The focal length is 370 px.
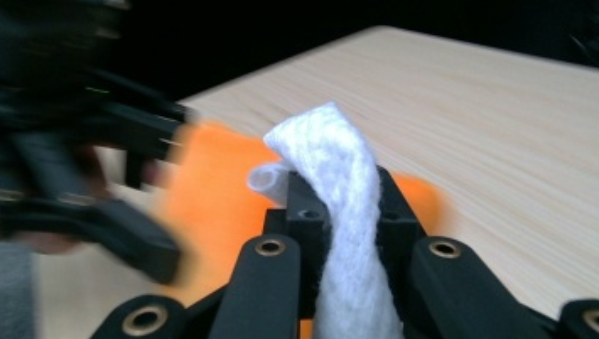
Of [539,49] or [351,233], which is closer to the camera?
[351,233]

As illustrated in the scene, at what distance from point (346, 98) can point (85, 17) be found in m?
0.338

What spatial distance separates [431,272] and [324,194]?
29 mm

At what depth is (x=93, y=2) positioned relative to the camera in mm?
163

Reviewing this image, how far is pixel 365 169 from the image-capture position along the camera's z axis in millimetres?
84

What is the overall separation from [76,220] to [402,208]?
0.384 feet

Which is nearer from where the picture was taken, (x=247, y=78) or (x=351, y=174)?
(x=351, y=174)

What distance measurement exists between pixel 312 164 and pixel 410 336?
41mm

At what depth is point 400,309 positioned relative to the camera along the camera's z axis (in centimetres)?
7.4

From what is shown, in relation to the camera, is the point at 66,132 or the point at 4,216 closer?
the point at 4,216

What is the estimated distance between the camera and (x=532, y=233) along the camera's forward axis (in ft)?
0.836

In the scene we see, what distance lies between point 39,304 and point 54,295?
1.0cm

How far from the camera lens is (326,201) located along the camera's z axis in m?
0.083

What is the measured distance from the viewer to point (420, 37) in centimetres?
60.0

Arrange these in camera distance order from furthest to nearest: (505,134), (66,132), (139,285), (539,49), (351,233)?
(539,49), (505,134), (139,285), (66,132), (351,233)

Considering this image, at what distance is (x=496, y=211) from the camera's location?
0.275 m

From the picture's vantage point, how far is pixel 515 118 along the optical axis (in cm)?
37.1

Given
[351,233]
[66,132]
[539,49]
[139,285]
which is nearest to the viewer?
[351,233]

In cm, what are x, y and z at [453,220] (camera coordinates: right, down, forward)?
(11.5, 3.8, 27.5)

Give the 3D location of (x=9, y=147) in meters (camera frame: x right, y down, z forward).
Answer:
(-0.118, -0.009, 0.147)

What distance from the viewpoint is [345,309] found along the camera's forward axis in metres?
0.070

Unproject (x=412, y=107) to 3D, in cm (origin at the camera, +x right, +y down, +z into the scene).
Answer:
(13.0, -7.2, 42.0)

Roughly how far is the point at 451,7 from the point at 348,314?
156.3 cm
